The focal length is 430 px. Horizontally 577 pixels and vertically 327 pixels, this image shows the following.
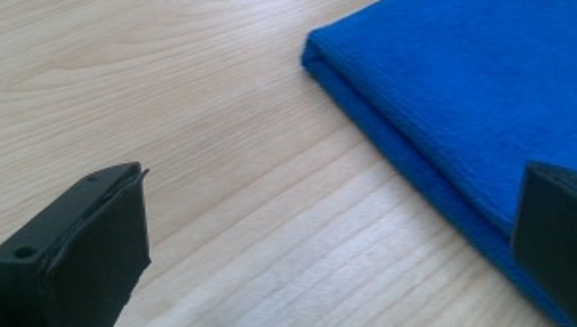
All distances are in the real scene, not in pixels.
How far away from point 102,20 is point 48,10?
30 millimetres

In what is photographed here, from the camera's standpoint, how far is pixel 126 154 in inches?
6.75

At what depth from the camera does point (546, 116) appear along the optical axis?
0.165 m

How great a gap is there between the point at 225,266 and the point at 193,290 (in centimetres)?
1.3

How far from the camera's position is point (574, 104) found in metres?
0.169

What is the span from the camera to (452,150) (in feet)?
0.497

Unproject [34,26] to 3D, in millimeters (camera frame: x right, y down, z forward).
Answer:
(-126, -68, 210)

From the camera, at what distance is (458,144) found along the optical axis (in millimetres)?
153

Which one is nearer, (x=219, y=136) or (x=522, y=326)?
(x=522, y=326)

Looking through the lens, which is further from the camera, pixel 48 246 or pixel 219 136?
pixel 219 136

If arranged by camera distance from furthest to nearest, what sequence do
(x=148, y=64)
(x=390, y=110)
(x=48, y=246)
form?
1. (x=148, y=64)
2. (x=390, y=110)
3. (x=48, y=246)

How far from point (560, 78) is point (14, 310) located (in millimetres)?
196

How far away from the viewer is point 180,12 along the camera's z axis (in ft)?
0.714

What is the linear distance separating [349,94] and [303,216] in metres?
0.055

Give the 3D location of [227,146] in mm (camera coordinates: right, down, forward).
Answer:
(-25, -7, 174)

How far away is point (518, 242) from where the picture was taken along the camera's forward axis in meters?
0.093

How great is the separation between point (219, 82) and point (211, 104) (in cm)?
1.3

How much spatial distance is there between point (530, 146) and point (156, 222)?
138mm

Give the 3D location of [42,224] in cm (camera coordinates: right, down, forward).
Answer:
(-4.1, 1.0, 7.1)

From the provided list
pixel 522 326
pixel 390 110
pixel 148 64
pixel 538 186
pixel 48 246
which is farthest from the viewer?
pixel 148 64

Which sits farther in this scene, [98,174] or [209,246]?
[209,246]

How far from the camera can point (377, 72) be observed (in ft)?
0.554

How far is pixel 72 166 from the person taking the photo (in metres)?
0.168
